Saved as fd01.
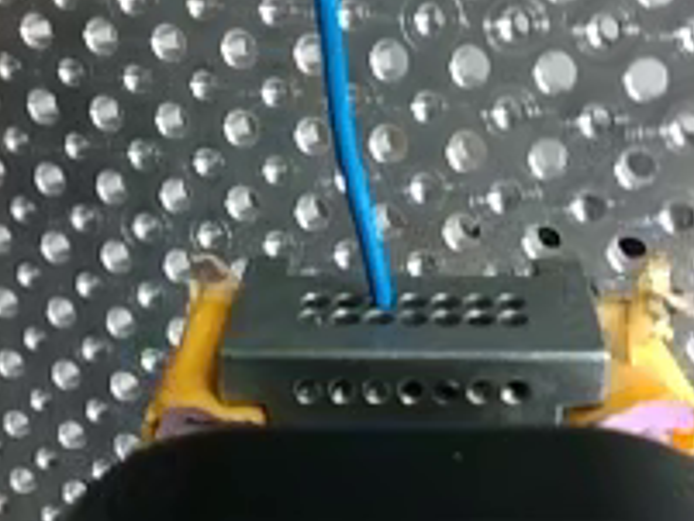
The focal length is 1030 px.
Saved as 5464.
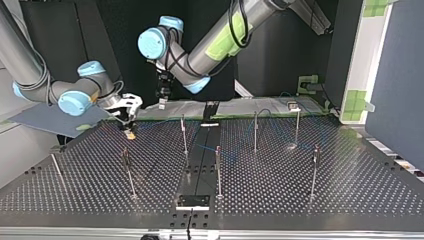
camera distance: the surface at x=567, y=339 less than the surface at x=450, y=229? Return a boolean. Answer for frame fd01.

true

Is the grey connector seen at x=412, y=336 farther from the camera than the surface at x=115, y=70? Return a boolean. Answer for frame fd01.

false

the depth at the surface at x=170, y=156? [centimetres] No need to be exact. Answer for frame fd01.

approx. 27 cm

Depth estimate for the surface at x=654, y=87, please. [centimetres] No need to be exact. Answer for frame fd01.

approx. 22 cm

